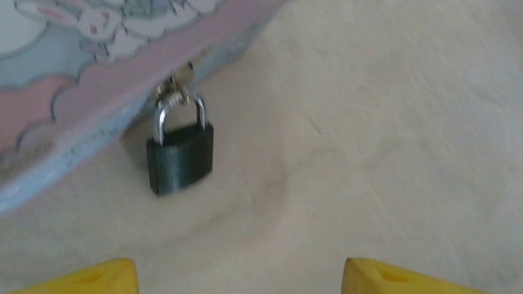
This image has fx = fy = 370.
Q1. Which half of the photo should I crop off to keep the padlock, right or left?
A1. Right

Q2. On which side should I place a label so it stays clear of the padlock, left or right?
A2. Right

